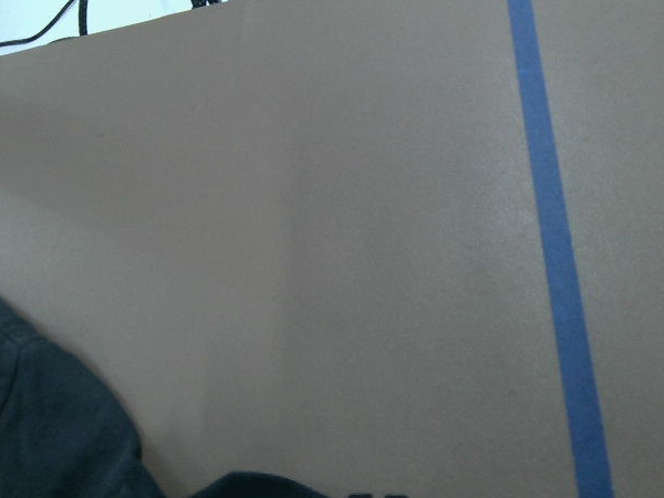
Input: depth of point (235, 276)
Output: 0.217 m
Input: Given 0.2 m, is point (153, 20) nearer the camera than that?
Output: no
